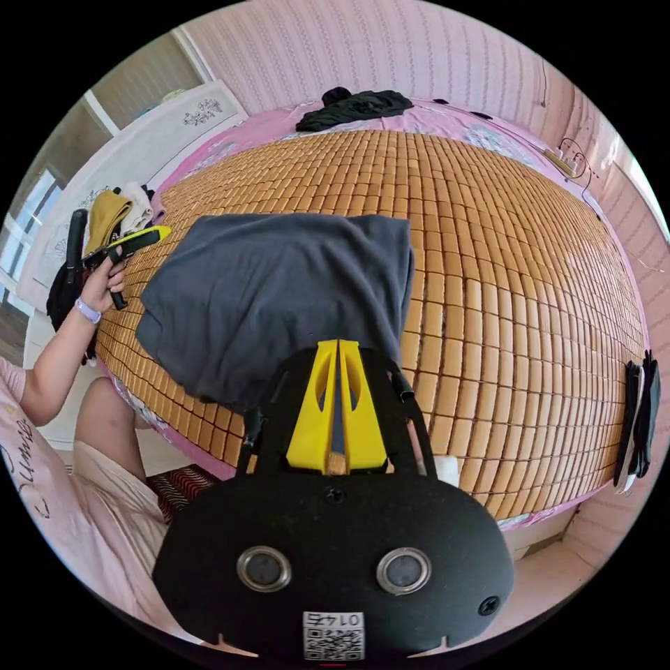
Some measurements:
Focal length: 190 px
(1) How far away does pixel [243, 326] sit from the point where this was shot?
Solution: Approximately 7.9 inches
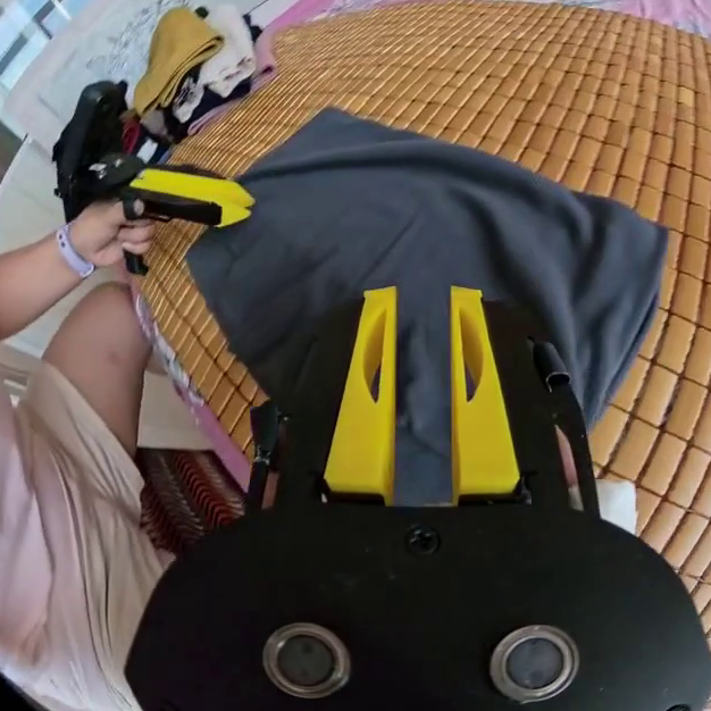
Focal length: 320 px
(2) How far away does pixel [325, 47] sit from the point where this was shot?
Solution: Approximately 16.8 inches
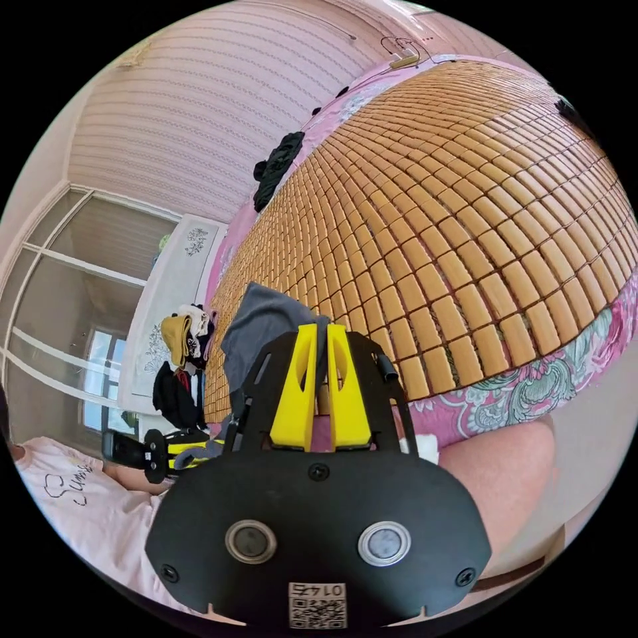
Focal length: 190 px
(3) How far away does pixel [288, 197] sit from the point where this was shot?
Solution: Approximately 18.3 inches
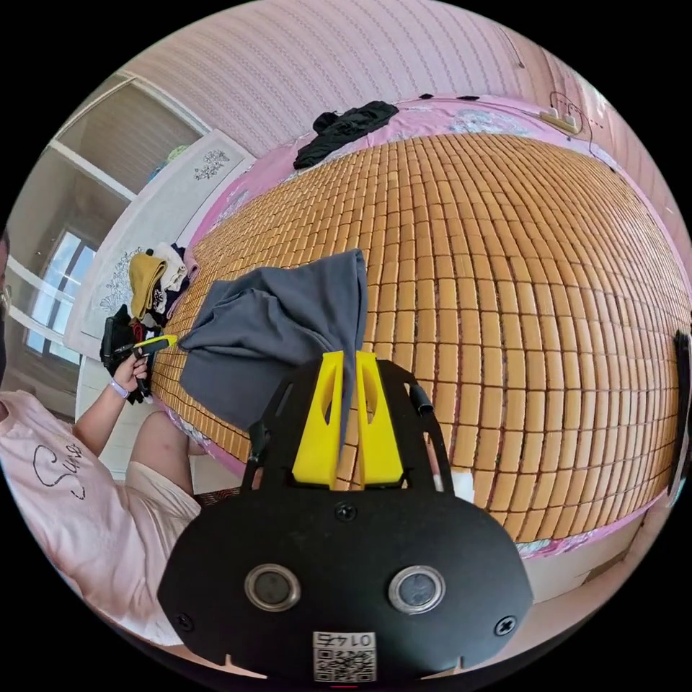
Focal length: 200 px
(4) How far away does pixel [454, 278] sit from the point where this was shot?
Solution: Approximately 7.3 inches
